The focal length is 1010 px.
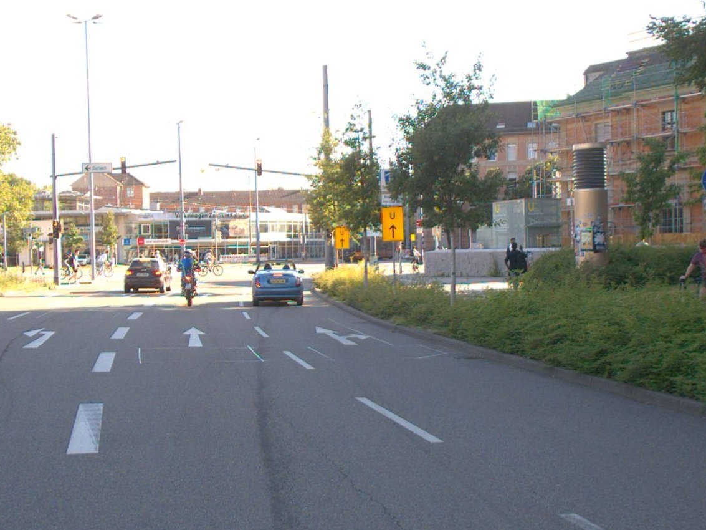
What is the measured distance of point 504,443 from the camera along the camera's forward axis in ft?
28.1

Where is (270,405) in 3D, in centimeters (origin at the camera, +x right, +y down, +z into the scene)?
(-89, 144, 1078)

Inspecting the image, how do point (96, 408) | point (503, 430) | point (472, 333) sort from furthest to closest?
point (472, 333) → point (96, 408) → point (503, 430)

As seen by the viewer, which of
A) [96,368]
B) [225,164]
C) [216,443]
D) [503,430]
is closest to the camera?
[216,443]

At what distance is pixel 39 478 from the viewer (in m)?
7.01

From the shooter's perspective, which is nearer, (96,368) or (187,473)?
(187,473)

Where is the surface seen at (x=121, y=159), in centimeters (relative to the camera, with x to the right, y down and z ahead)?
(-1161, -504, 5013)

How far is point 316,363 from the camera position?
1522 cm

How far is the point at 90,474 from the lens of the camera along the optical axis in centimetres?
720

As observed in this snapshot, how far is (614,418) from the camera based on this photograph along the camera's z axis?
9946 mm

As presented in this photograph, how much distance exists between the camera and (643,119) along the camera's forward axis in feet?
213

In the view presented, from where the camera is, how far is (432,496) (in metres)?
6.69

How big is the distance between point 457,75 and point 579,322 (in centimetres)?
861

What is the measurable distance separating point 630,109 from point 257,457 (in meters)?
61.9

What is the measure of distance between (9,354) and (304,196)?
29042 millimetres

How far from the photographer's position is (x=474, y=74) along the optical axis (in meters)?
20.2

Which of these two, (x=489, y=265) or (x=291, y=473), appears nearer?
(x=291, y=473)

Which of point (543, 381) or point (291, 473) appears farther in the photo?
point (543, 381)

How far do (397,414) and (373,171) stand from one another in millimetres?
21982

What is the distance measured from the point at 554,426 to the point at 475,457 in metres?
1.64

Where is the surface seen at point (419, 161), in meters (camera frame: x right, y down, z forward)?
(1.31, -1.95, 19.91)

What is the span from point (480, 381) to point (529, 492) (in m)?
6.18

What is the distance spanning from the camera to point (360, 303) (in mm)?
28533
